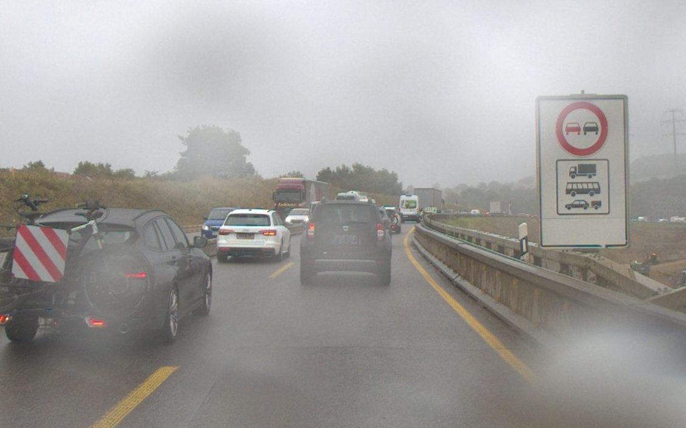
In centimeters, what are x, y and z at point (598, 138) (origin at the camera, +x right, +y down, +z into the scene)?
(348, -98, 1349)

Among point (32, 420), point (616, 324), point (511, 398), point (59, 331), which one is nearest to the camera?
point (32, 420)

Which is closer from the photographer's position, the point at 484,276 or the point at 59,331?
the point at 59,331

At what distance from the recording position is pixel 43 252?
355 inches

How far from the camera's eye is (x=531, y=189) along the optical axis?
13.6m

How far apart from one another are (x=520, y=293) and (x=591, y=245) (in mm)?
1148

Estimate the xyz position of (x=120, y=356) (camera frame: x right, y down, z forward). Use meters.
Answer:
(-2.06, 1.26, 9.14)

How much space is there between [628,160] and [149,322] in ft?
24.0

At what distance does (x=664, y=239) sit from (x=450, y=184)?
9.69 ft

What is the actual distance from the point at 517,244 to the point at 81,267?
6.42 metres

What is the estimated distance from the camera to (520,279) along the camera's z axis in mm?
13525

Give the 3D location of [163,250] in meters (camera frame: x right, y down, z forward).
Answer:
(-1.72, 0.34, 9.43)

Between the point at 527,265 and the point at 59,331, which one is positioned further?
the point at 527,265

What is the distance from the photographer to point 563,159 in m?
13.5

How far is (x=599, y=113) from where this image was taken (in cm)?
1348

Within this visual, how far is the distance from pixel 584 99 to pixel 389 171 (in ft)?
9.24

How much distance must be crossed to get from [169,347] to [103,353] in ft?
2.00

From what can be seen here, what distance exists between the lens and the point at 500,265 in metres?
13.6

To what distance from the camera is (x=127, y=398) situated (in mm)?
8927

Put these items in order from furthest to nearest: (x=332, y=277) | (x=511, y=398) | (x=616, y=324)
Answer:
(x=332, y=277)
(x=511, y=398)
(x=616, y=324)

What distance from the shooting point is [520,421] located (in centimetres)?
1339

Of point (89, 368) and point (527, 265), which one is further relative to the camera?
point (527, 265)

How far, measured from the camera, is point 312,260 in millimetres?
18691
